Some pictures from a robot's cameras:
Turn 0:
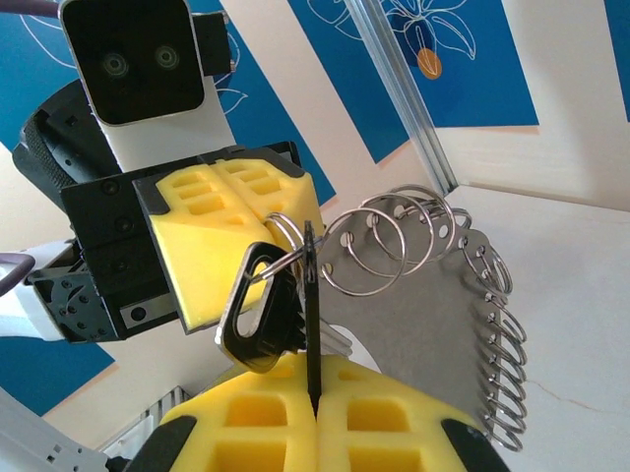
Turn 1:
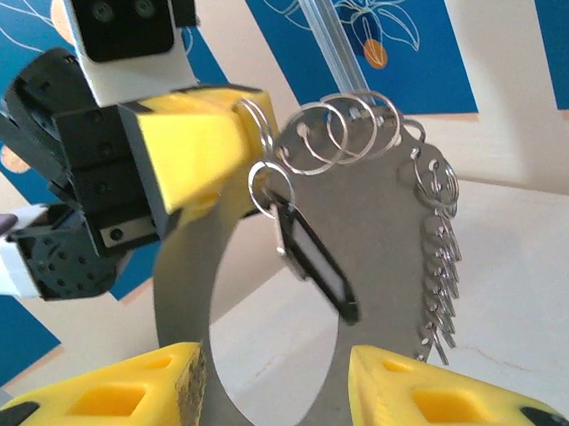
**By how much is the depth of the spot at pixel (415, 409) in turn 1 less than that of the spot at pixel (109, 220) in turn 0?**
8.1cm

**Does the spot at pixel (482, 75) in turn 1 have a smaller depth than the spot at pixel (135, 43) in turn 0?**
no

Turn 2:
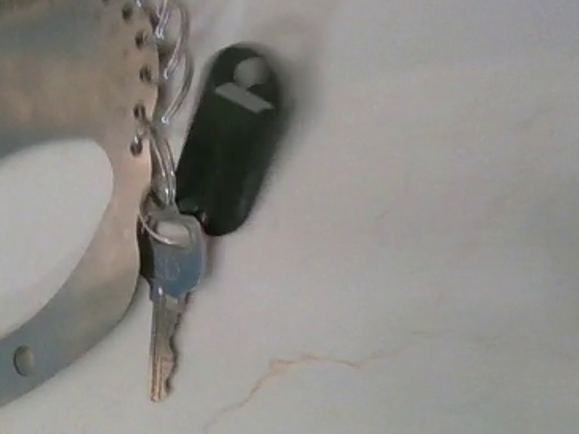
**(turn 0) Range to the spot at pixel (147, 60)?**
14.2cm

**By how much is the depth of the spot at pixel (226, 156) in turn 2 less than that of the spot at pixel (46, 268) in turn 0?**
10.6cm

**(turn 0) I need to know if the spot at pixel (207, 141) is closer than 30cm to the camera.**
yes

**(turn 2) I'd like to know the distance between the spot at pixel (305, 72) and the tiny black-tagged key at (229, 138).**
2.4cm

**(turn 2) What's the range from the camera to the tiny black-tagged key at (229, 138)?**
14.9cm

